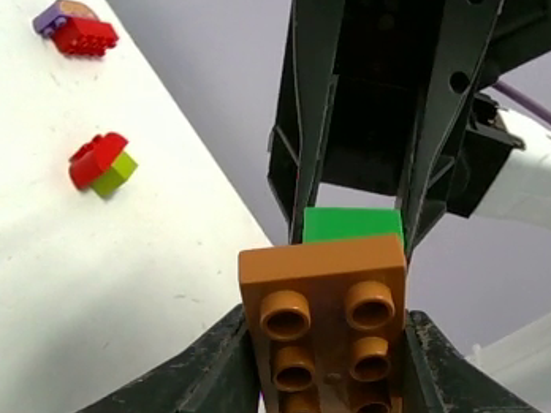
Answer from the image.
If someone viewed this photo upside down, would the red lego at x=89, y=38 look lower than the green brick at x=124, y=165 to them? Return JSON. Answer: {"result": "yes"}
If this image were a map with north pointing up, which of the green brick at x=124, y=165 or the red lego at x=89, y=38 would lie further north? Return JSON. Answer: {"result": "the red lego"}
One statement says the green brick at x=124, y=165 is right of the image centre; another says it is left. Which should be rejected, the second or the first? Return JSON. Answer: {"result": "the first"}
